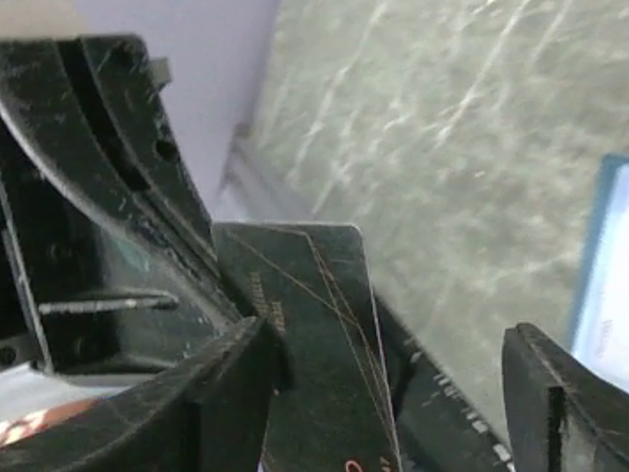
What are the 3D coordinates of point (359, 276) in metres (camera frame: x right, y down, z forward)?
(0.010, 0.009, 0.155)

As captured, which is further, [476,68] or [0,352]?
[476,68]

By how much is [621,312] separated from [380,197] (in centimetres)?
23.5

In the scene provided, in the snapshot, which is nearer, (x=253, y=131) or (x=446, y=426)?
(x=446, y=426)

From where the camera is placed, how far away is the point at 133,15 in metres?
0.657

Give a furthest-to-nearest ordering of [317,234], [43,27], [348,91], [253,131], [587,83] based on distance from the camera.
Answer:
[253,131]
[348,91]
[587,83]
[43,27]
[317,234]

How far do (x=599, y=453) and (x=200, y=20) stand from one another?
26.01 inches

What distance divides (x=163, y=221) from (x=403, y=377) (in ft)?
0.942

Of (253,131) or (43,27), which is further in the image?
(253,131)

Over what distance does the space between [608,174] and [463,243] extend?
4.97 inches

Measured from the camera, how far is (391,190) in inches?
18.93

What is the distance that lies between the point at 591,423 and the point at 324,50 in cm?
53.7

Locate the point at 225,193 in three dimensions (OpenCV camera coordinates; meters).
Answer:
(-0.093, -0.045, 0.766)

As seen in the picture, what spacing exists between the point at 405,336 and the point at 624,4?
243 millimetres

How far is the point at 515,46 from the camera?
14.79 inches

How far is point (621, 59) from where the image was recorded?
0.309 metres

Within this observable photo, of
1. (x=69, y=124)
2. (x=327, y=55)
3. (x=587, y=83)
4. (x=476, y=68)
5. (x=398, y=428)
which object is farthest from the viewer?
(x=327, y=55)

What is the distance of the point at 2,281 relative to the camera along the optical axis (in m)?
0.214

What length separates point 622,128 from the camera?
30.7 centimetres

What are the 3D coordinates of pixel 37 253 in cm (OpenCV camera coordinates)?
(-7.7, 0.5, 20.7)

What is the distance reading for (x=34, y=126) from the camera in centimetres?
20.0

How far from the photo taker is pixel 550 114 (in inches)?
13.71

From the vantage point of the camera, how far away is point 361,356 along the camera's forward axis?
0.529 feet
